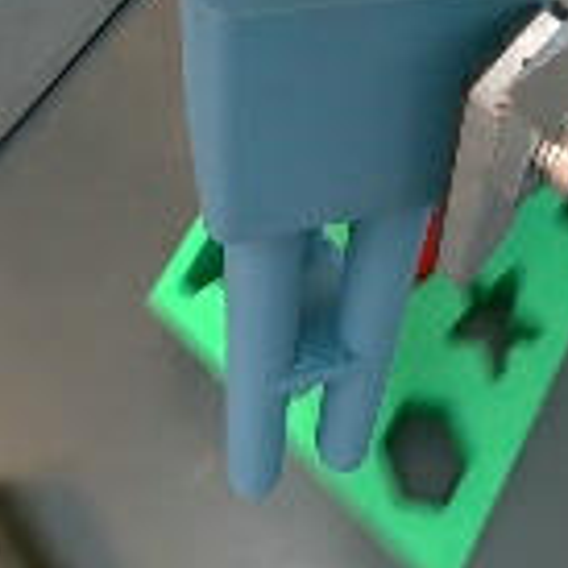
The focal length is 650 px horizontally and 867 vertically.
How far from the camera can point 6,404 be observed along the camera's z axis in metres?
0.482

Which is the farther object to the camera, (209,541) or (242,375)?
(209,541)

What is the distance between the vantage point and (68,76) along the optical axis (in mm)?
541

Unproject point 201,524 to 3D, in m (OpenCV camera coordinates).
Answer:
(-0.055, 0.120, 0.441)

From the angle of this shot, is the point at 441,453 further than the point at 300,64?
Yes

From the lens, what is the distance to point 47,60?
1.739 ft

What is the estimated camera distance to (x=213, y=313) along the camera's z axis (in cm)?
42.1

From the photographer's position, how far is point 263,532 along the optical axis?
433mm

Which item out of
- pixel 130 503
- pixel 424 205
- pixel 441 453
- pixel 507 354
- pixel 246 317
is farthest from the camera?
pixel 130 503

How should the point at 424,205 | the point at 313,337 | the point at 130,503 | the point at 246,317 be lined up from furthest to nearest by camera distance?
the point at 130,503, the point at 313,337, the point at 246,317, the point at 424,205

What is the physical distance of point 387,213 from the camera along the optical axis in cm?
15.4

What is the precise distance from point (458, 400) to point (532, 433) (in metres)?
0.074

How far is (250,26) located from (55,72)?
0.469 meters

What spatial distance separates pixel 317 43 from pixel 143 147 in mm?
415

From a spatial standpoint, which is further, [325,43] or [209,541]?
[209,541]

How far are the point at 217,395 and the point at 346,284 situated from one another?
281mm

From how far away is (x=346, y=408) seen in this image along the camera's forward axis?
0.224 metres

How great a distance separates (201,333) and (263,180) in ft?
0.940

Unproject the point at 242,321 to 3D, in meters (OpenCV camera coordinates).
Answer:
(-0.011, 0.008, 0.181)

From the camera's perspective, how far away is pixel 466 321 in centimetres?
43.8

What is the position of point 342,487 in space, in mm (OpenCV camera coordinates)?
(35, 89, 384)

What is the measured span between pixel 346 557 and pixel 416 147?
0.320m

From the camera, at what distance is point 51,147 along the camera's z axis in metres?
0.526
